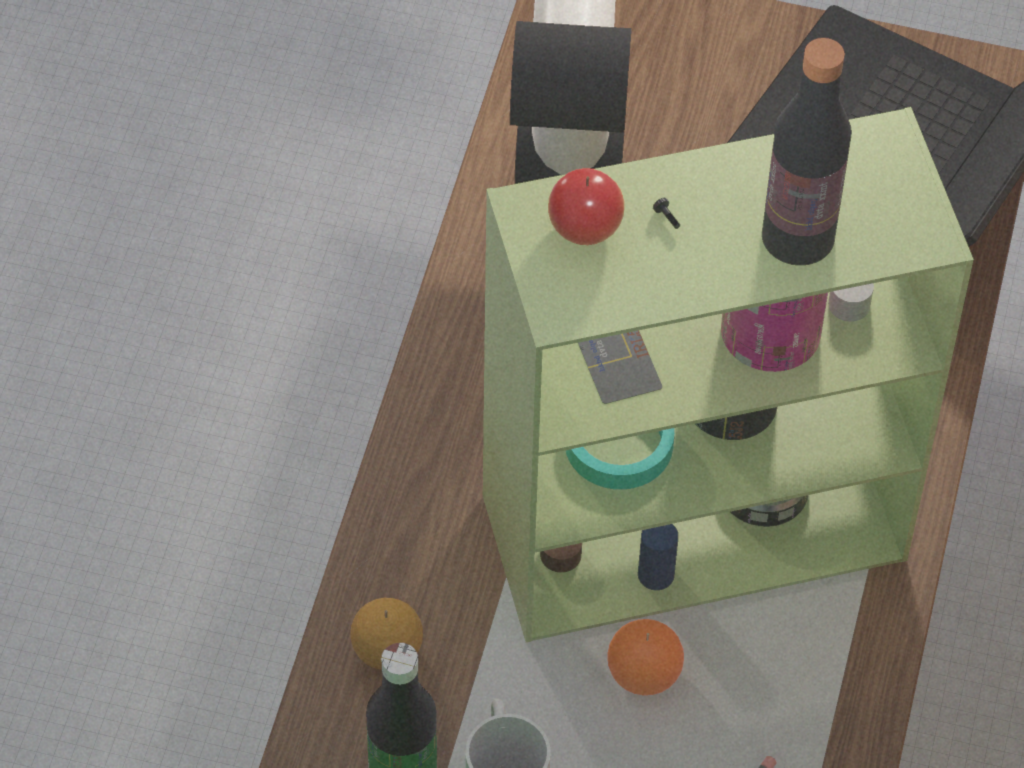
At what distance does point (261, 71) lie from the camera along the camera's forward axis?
4.22 metres

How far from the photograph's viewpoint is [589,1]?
9.392 feet

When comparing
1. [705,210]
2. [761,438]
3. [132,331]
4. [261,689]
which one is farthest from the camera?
[132,331]

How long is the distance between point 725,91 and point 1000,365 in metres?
0.76

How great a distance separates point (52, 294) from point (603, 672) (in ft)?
4.14

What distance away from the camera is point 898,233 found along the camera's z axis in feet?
8.83

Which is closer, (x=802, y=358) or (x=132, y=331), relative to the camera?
(x=802, y=358)

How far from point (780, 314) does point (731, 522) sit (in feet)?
1.33

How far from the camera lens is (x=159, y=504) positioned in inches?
151.63

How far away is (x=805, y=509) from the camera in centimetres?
309.1

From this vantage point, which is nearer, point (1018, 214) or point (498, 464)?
point (498, 464)

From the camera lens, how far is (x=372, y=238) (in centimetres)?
407.2

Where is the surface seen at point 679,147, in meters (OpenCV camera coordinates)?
(0.170, -0.239, 3.340)

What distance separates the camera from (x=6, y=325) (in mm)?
3991

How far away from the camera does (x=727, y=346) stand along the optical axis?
280.3cm

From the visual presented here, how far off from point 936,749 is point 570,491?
93.3 centimetres

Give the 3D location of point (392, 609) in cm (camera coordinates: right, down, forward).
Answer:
(-10.7, 20.3, 296.4)
